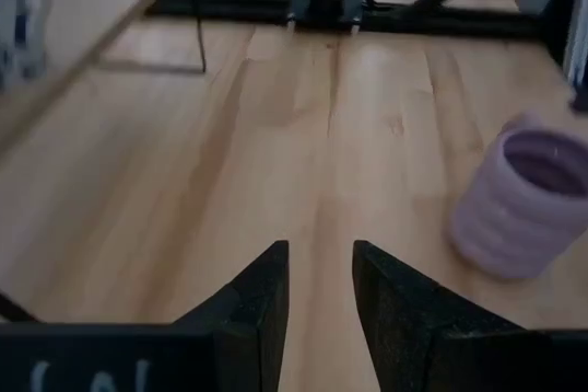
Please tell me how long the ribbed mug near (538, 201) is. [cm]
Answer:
It comes to about 12.8 centimeters.
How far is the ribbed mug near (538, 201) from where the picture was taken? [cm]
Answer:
That's 23.4 centimeters.
